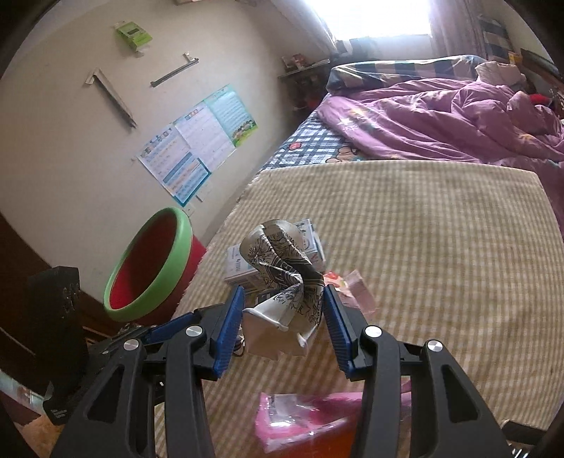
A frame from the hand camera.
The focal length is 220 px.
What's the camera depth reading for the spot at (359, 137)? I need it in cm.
93.1 cm
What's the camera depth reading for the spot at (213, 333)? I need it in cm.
7.7 cm
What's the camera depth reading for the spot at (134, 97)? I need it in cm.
102.6 cm
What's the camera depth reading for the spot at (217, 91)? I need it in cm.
157.4 cm
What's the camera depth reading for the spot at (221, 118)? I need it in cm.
168.7 cm
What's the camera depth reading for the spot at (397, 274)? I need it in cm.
19.5 cm
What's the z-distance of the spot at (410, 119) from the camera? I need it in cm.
78.5 cm
